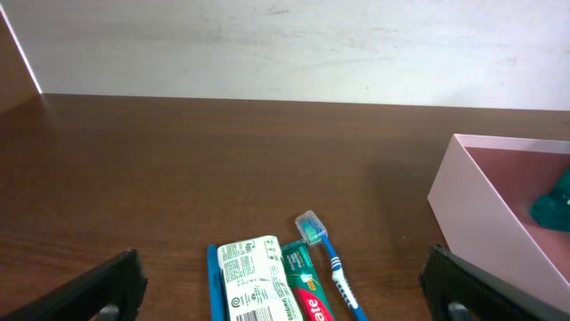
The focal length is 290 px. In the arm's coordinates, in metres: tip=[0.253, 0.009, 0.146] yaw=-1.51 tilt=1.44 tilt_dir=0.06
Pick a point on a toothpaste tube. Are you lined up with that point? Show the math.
Toothpaste tube: pixel (304, 281)
Where the gripper would land if lowered straight down: below the image
Error right in the image ≈ 0.018 m
Error up in the image ≈ 0.089 m
Image right, in the arm's axes = (cos(yaw), sin(yaw)) = (cos(-1.51), sin(-1.51)) = (0.061, -0.998)
Image up, in the arm's axes = (-sin(yaw), cos(yaw)) = (0.998, 0.061)
Move = error right · image right + error up · image up = 0.018 · (0.061, -0.998) + 0.089 · (0.998, 0.061) = (0.090, -0.013) m
Goal = tip + move = (0.253, 0.009) + (0.090, -0.013) = (0.343, -0.004) m
Length of the move = √(0.090² + (-0.013)²) = 0.091 m
Lined up (within 0.02 m)? 0.091 ≥ 0.02, so no
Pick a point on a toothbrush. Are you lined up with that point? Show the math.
Toothbrush: pixel (309, 226)
Where the gripper would land if lowered straight down: below the image
Error right in the image ≈ 0.028 m
Error up in the image ≈ 0.158 m
Image right, in the arm's axes = (cos(yaw), sin(yaw)) = (cos(-1.51), sin(-1.51)) = (0.061, -0.998)
Image up, in the arm's axes = (-sin(yaw), cos(yaw)) = (0.998, 0.061)
Move = error right · image right + error up · image up = 0.028 · (0.061, -0.998) + 0.158 · (0.998, 0.061) = (0.159, -0.018) m
Goal = tip + move = (0.253, 0.009) + (0.159, -0.018) = (0.412, -0.009) m
Length of the move = √(0.159² + (-0.018)²) = 0.160 m
Lined up (within 0.02 m)? 0.160 ≥ 0.02, so no
